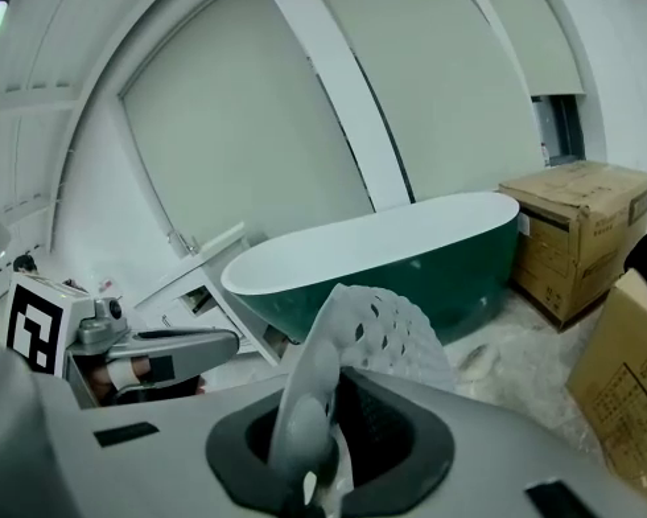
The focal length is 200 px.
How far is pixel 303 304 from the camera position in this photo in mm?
587

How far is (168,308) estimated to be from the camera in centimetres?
106.4

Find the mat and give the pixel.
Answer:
(376,328)

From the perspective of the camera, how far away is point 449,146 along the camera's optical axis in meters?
0.948

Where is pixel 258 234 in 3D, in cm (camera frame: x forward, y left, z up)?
(142.1, 47.4, 17.9)

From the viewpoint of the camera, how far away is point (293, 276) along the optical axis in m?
1.059

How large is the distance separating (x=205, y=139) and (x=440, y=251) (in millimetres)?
1545

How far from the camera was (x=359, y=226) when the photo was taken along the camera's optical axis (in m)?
1.077

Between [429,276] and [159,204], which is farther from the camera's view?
[159,204]

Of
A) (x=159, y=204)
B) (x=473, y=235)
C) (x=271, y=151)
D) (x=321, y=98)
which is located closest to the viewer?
(x=473, y=235)

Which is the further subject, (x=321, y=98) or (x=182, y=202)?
(x=182, y=202)

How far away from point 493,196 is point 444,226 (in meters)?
0.274

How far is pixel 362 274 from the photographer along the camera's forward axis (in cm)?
53.3

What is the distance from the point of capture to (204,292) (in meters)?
1.196

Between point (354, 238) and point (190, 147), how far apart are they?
131.1 cm

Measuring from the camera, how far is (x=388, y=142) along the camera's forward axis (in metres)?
0.922

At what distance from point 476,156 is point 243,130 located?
4.744 ft

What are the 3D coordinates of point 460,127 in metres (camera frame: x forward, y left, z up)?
(0.891, -0.767, 0.774)
